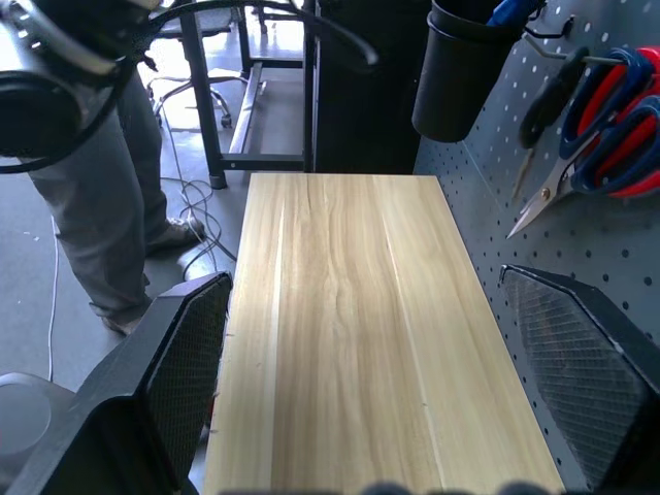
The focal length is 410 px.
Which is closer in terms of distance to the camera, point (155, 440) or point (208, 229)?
point (155, 440)

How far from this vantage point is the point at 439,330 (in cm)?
40.8

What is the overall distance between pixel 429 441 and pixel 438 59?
1.071 feet

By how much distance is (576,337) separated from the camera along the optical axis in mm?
75

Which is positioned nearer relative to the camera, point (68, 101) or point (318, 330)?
point (68, 101)

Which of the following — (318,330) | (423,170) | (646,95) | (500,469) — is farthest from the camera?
(423,170)

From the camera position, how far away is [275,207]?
1.853 ft

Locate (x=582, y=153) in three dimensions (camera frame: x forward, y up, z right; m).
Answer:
(0.263, 0.062, 0.168)

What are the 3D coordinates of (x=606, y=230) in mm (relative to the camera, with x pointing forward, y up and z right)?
(269, 12, 189)

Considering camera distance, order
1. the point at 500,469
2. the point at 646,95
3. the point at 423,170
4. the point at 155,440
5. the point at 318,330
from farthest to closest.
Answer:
1. the point at 423,170
2. the point at 318,330
3. the point at 500,469
4. the point at 646,95
5. the point at 155,440

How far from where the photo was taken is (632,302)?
0.247 metres

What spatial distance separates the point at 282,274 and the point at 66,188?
63.1 cm

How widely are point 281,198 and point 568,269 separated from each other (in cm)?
38.0

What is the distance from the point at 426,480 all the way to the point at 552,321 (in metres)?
0.273

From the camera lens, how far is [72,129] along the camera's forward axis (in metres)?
0.262

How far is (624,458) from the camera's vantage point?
64mm

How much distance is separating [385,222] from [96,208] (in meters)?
0.681

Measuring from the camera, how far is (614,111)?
0.236 meters

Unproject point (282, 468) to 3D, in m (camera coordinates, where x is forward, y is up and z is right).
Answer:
(0.304, -0.167, -0.033)

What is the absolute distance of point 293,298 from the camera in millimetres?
433

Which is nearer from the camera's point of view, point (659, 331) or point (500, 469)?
point (659, 331)

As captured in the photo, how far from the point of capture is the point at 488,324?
417mm

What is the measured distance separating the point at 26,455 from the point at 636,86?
0.483 metres
